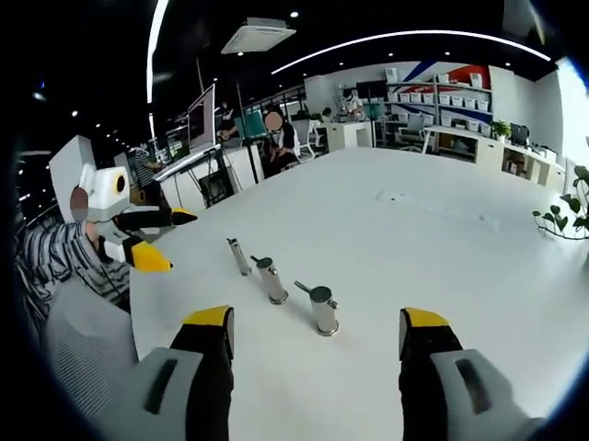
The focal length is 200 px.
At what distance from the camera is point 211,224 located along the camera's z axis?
18.41 inches

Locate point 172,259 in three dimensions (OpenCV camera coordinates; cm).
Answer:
(-29.8, 7.7, 35.4)

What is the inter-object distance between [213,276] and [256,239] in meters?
0.114

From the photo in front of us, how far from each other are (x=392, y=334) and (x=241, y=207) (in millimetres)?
482

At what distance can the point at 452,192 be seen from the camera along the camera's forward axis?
1.368ft

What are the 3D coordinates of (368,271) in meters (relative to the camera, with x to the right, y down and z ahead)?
(0.087, 0.065, 0.258)

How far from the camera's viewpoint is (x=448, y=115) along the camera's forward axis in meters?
2.956

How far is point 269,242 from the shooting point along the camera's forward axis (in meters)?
0.361

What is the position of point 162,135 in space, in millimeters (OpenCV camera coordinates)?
(-3350, -2087, 3245)

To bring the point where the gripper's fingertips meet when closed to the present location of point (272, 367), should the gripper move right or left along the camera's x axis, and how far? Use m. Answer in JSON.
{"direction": "left", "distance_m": 0.039}

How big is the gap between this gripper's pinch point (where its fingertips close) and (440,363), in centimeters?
9.3

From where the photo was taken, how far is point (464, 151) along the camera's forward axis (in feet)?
9.470

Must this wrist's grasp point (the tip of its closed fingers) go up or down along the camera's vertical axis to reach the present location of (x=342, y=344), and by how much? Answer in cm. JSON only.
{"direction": "down", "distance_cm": 6.4}

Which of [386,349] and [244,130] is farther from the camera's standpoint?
[244,130]

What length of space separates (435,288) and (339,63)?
586.6cm

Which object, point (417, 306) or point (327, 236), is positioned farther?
point (327, 236)

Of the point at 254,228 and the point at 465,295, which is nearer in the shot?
the point at 465,295

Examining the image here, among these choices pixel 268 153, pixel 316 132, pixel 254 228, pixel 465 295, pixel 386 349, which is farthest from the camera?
pixel 316 132

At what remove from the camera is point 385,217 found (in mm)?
367

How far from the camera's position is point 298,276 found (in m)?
0.274

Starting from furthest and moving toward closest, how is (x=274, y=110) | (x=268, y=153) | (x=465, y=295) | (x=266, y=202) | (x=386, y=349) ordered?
(x=268, y=153) → (x=274, y=110) → (x=266, y=202) → (x=465, y=295) → (x=386, y=349)

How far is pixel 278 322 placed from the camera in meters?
0.211

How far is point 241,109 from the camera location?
1505 millimetres

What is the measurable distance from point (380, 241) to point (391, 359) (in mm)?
199

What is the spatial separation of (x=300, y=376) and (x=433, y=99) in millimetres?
5109

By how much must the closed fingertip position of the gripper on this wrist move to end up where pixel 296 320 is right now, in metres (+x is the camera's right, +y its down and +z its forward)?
(-0.015, 0.051, 0.085)

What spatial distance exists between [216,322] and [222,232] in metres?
0.369
